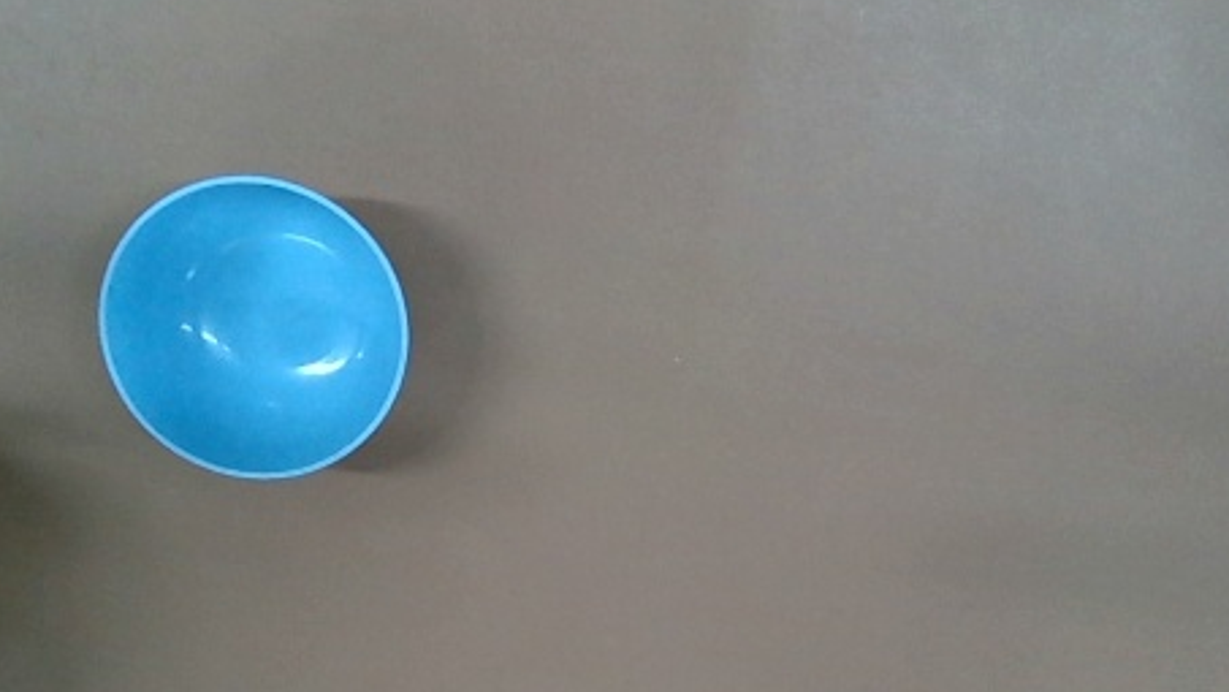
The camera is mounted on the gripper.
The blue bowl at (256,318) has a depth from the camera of 50 cm.
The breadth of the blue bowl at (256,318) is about 13 cm.
